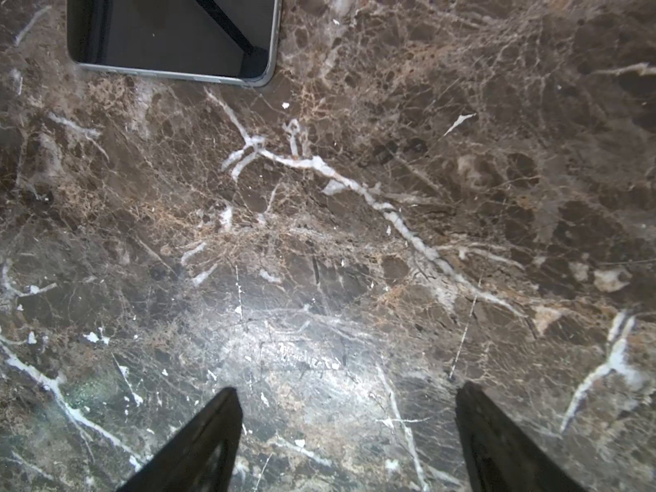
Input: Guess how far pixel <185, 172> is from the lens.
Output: Maybe 19.3 centimetres.
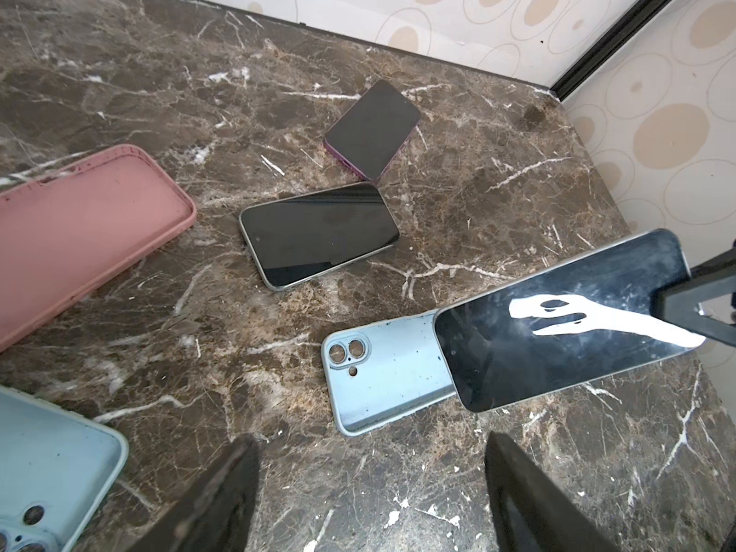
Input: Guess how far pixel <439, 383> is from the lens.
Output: Maybe 28.6 centimetres.
